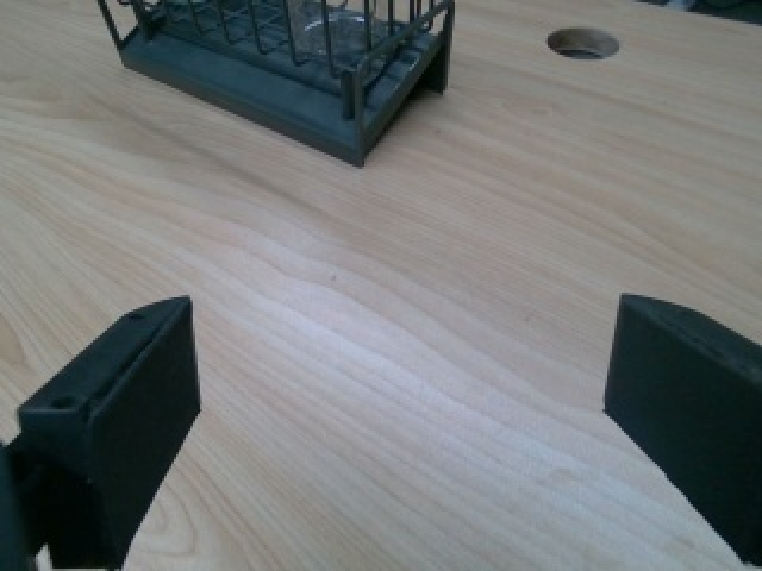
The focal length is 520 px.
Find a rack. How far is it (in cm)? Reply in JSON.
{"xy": [372, 55], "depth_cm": 27.6}
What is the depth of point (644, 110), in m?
0.314
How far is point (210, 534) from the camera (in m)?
0.176
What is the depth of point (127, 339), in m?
0.078
